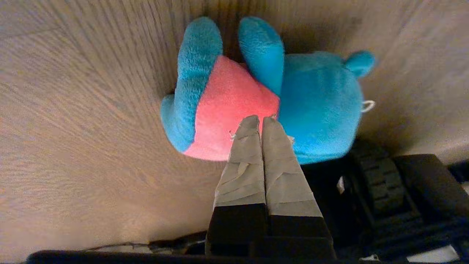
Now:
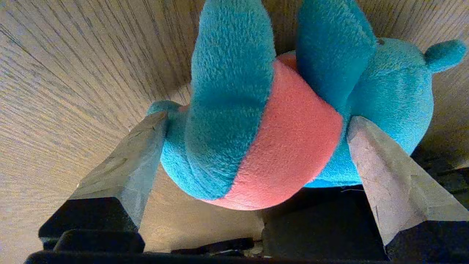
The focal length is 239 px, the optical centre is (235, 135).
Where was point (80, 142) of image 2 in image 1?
[100, 127]
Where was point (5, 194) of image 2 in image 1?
[23, 173]
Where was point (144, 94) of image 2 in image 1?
[160, 92]
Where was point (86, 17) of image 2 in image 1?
[134, 38]
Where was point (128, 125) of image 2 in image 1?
[141, 115]
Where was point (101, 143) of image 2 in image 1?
[117, 128]
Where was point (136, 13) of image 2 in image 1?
[166, 37]
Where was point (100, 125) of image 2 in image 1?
[121, 114]
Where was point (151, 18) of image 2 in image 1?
[175, 40]
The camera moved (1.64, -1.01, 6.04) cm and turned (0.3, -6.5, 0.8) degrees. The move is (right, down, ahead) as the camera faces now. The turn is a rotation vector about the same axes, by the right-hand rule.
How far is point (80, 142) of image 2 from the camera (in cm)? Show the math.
Match in image 1: (100, 127)
Lens distortion: small
Without the rotation = (100, 127) rotated by (-0.3, 6.5, -0.8) degrees = (134, 130)
Disparity in x = 134 - 80 = 54 px
Pixels from centre = 134 - 235 = -101 px
Depth = (focal length · move right - pixels from centre · move ahead) / disparity = (239 · 1.64 - (-101) · 6.04) / 54 = (391.96 - (-610.04)) / 54 = 1002 / 54 = 18.6 cm
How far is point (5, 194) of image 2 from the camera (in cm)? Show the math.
Match in image 1: (23, 173)
Lens distortion: small
Without the rotation = (23, 173) rotated by (-0.3, 6.5, -0.8) degrees = (68, 173)
Disparity in x = 68 - 5 = 63 px
Pixels from centre = 68 - 235 = -167 px
Depth = (focal length · move right - pixels from centre · move ahead) / disparity = (239 · 1.64 - (-167) · 6.04) / 63 = (391.96 - (-1008.68)) / 63 = 1400.64 / 63 = 22.2 cm
